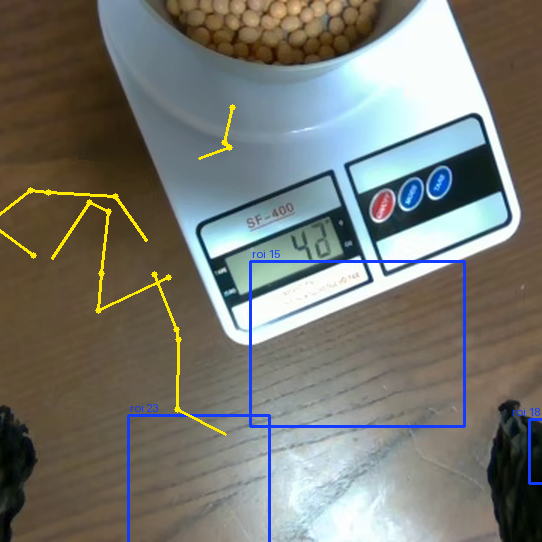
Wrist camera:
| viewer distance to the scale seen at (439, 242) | 0.23 m |
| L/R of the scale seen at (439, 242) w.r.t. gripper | Right |
